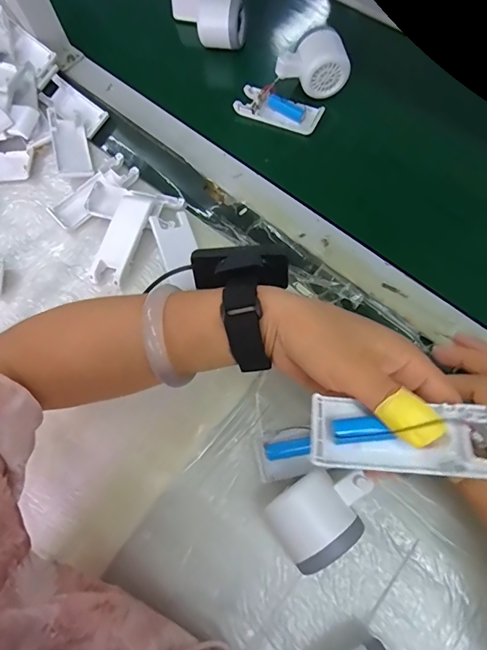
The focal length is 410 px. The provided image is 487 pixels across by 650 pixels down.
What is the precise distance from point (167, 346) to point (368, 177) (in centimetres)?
34.2

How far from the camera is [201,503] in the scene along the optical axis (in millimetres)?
347

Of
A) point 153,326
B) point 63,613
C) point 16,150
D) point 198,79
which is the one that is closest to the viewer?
point 63,613

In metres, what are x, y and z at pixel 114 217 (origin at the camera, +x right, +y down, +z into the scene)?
(-0.137, -0.114, 0.433)

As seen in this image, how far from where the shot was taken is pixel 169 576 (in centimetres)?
32.8

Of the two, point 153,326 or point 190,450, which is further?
point 190,450

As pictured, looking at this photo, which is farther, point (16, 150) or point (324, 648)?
point (16, 150)

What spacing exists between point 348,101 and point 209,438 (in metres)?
0.406

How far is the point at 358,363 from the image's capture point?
0.777 feet

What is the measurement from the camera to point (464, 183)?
0.463 meters

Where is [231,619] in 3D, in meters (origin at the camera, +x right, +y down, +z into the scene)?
(-0.009, 0.225, 0.313)

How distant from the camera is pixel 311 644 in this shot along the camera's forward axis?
305mm

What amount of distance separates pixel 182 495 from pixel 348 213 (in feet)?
1.163

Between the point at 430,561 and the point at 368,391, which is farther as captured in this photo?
the point at 430,561

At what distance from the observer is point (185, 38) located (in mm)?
609

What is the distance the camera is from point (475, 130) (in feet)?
1.475

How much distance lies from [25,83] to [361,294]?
48.3cm

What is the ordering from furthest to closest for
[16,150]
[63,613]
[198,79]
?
1. [198,79]
2. [16,150]
3. [63,613]

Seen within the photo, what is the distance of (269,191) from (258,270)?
0.725 ft

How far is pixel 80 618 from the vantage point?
0.211 meters

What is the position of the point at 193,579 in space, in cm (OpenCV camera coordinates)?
(-4.0, 20.3, 32.6)

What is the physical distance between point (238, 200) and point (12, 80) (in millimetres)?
309

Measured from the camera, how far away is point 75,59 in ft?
1.843
